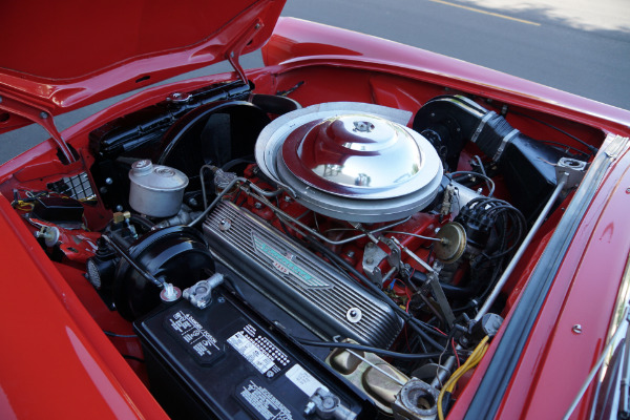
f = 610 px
The engine bay decal @ (288, 265) is at a depth of 48.2 in.
Going straight from the chrome air cleaner @ (351, 161) to the warning label sticker @ (258, 351) covers 16.3 in.
The span of the chrome valve cover @ (298, 279) from edge to edge is 4.8 in.
